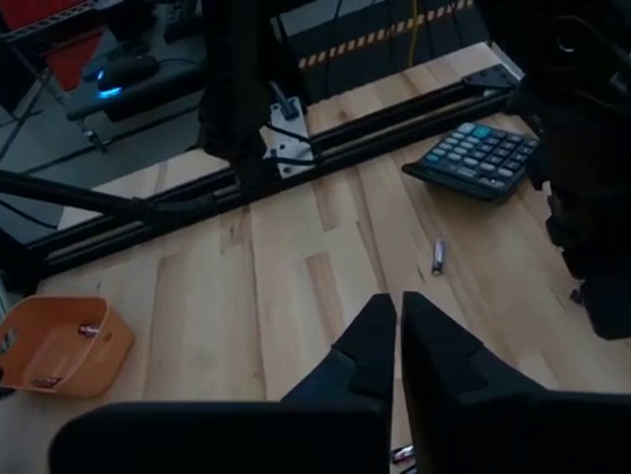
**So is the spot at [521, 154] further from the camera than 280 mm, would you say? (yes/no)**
Yes

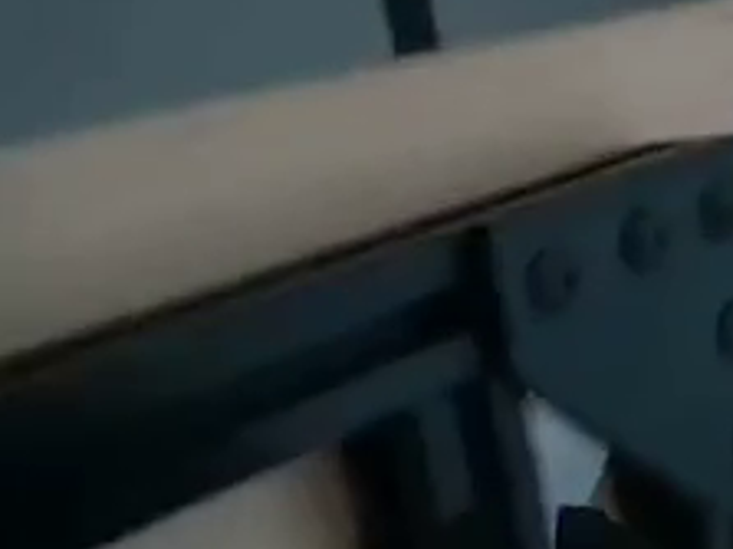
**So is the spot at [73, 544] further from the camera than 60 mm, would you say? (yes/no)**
Yes

